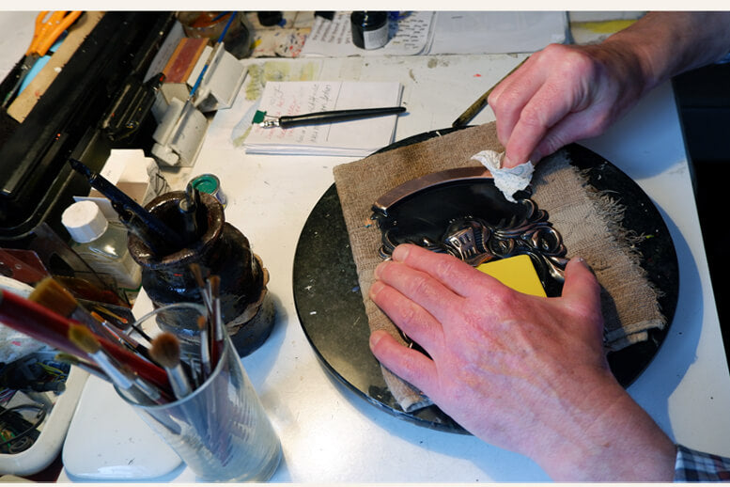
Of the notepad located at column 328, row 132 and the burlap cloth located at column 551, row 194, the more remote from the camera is the notepad.
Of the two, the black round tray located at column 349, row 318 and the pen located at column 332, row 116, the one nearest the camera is the black round tray.
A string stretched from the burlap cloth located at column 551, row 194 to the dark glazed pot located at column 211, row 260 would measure 272 mm.
